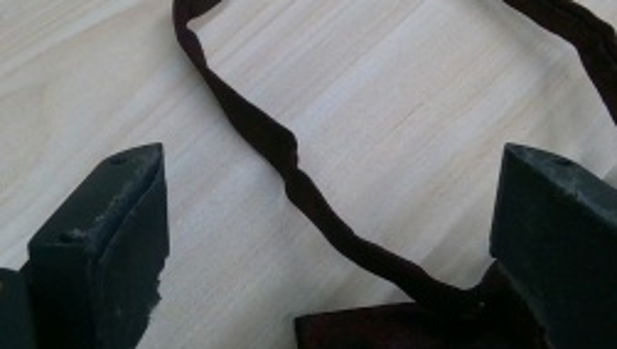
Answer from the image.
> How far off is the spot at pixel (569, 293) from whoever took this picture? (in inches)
3.2 inches
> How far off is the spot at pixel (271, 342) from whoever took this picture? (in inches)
5.4 inches
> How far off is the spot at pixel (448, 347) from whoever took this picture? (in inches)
5.3 inches
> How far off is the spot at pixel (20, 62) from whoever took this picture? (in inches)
6.5 inches
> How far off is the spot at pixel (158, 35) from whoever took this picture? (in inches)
6.8 inches
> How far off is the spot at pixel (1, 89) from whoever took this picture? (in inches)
6.3 inches
